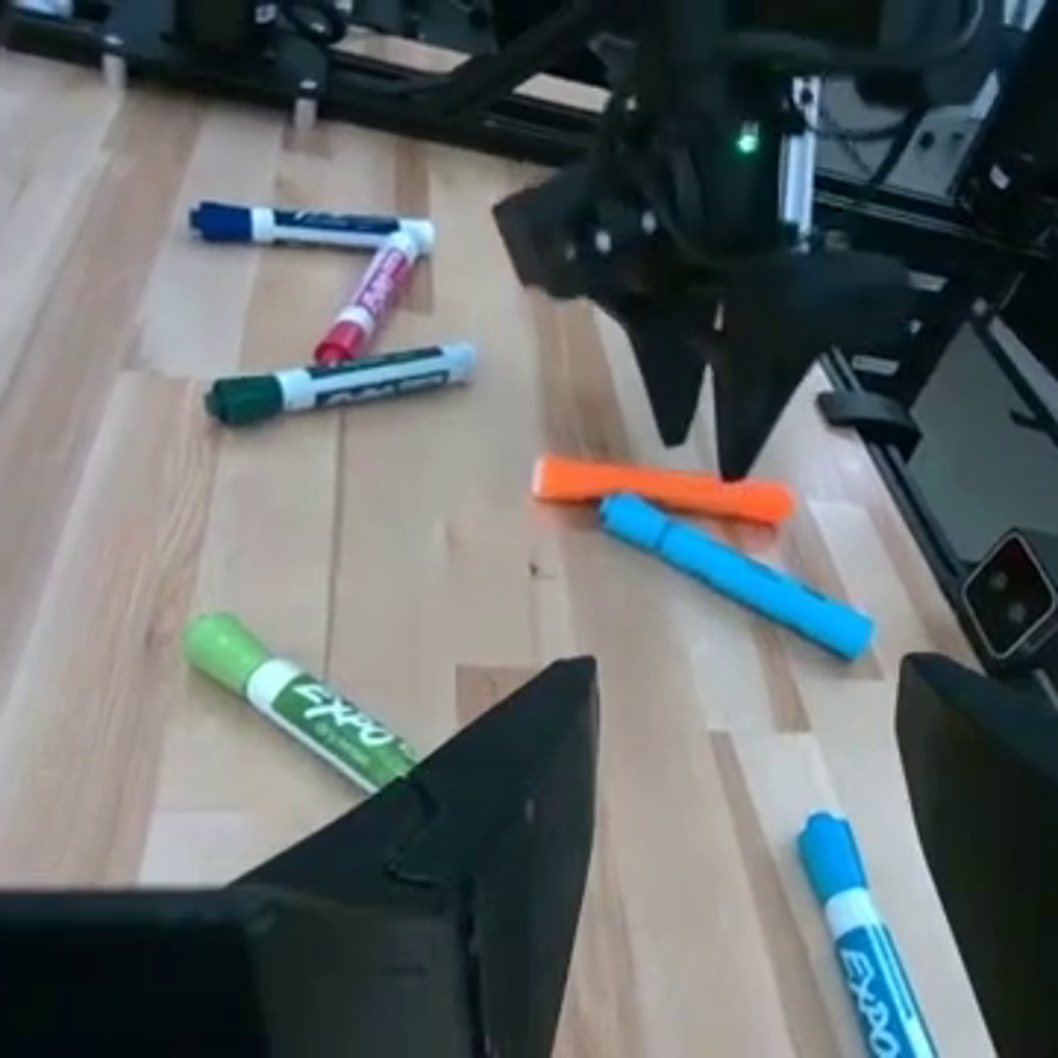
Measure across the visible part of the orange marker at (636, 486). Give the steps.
Real span ~ 12.0 cm
Endpoints: (536, 476), (793, 504)
Span in pixels = sqrt((793 - 536)**2 + (504 - 476)**2) = 259 px
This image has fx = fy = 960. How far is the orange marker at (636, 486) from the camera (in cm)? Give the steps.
Distance = focal length * real span / span in pixels = 960 * 12.0 / 259 = 44.5 cm
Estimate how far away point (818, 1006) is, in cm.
28.6
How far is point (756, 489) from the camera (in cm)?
44.0
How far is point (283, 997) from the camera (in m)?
0.037
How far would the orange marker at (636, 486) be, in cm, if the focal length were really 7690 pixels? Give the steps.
Distance = focal length * real span / span in pixels = 7690 * 12.0 / 259 = 356.3 cm
